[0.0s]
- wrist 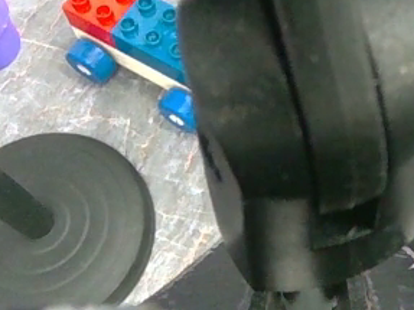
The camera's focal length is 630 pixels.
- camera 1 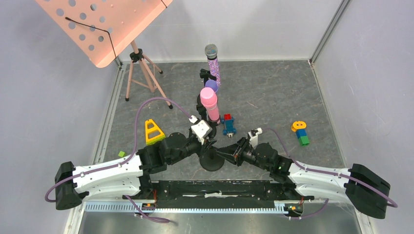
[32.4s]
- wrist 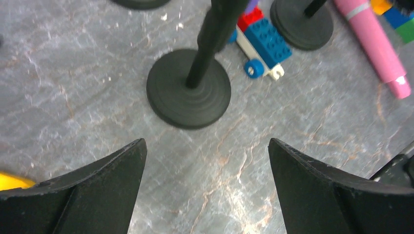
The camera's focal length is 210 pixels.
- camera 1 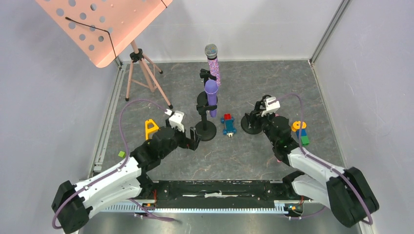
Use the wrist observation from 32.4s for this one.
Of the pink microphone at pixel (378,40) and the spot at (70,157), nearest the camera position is the spot at (70,157).
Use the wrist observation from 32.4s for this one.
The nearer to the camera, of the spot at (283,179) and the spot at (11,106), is the spot at (283,179).
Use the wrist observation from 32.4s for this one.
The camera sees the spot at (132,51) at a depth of 0.27 metres.
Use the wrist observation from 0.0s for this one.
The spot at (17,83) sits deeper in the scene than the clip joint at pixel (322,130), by 0.34 metres.
